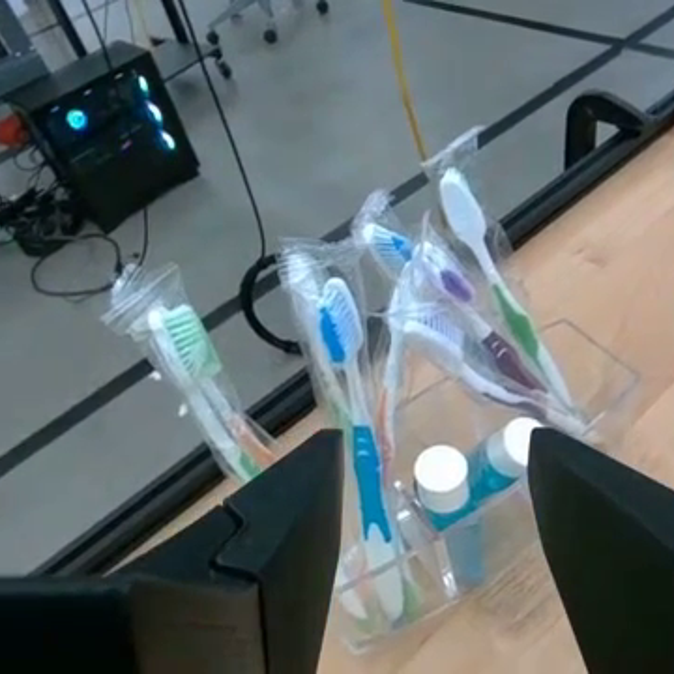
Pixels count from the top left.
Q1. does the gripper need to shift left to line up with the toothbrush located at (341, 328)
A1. yes

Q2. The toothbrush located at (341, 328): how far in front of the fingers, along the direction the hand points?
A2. Along where the gripper points, the separation between its tips and the toothbrush located at (341, 328) is 4.2 inches.

